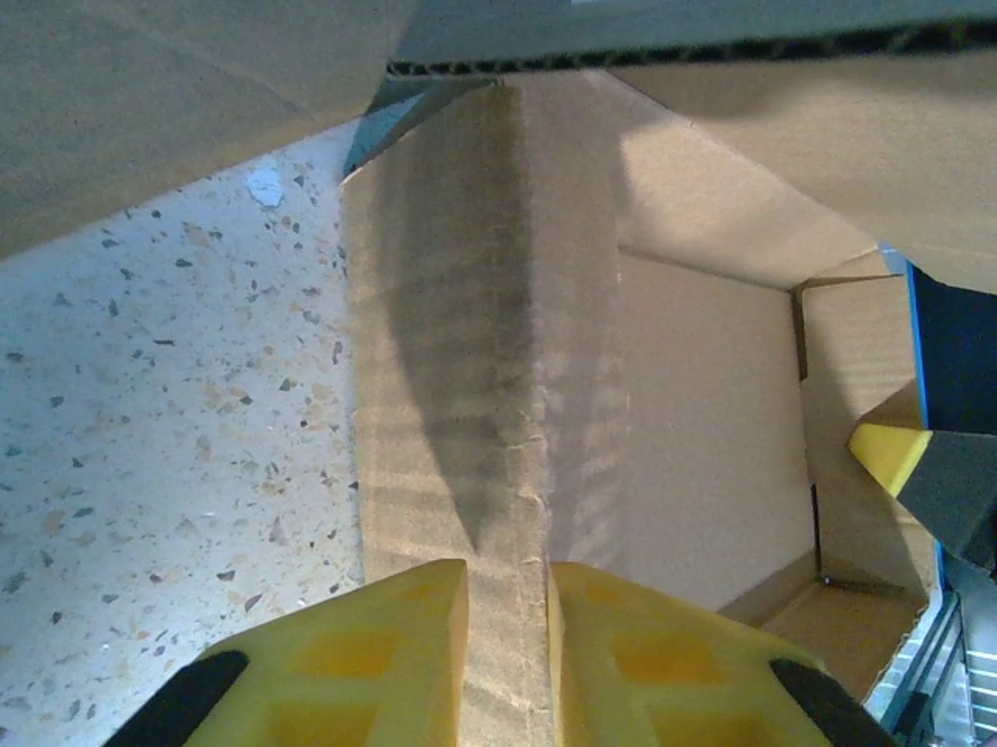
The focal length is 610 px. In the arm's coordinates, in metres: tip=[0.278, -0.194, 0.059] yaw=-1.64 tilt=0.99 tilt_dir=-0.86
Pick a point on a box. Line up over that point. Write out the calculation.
Box: pixel (659, 346)
Spot straight below the gripper: (334, 561)
Gap right in the image ≈ 0.138 m
Gap up in the image ≈ 0.067 m
Image right, in the arm's axes = (cos(yaw), sin(yaw)) = (cos(-1.64), sin(-1.64)) = (-0.069, -0.998)
Image up, in the arm's axes = (-sin(yaw), cos(yaw)) = (0.998, -0.069)
Move = gap right × image right + gap up × image up = 0.138 × (-0.069, -0.998) + 0.067 × (0.998, -0.069) = (0.057, -0.142) m
Goal = tip + move = (0.278, -0.194) + (0.057, -0.142) = (0.335, -0.336) m
Distance to move = √(0.057² + (-0.142)²) = 0.153 m
Already lined up (within 0.02 m)? 0.153 ≥ 0.02, so no
